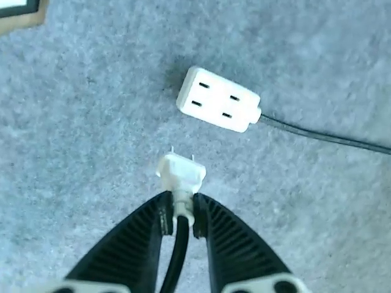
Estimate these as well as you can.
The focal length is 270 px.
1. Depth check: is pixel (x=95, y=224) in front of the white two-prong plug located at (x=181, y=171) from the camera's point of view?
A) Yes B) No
B
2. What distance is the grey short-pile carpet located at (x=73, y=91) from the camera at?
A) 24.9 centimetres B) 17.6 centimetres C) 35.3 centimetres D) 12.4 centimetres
B
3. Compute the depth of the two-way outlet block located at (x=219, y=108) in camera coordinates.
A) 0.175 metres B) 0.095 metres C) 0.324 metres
A
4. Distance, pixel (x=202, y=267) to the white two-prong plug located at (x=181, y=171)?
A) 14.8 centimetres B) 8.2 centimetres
A
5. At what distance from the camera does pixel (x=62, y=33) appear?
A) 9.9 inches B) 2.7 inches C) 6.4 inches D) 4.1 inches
C
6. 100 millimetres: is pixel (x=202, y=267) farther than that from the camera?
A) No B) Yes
B
